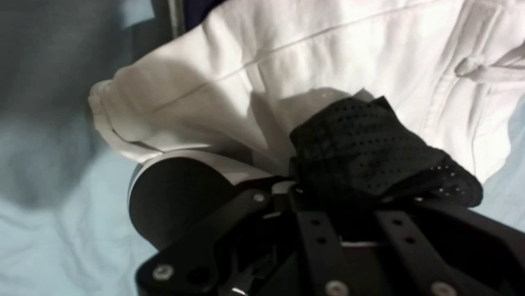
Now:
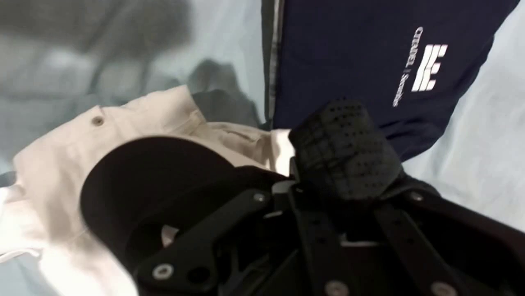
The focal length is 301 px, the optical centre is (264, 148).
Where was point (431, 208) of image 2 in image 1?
on the gripper
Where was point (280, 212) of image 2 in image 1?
on the gripper
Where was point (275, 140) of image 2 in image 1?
hidden
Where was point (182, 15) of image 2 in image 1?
[12, 62]
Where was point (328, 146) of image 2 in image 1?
moved
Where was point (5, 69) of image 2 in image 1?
out of view
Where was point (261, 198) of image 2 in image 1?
on the gripper
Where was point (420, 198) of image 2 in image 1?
on the gripper
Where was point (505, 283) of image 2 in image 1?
on the gripper
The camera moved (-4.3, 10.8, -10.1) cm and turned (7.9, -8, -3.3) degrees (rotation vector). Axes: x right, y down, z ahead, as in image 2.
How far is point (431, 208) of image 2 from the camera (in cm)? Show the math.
In image 1: it moves with the camera, so can't triangulate
Estimated depth ~ 11.3 cm
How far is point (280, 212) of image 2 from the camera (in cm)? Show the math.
In image 1: it moves with the camera, so can't triangulate
Estimated depth ~ 12.1 cm
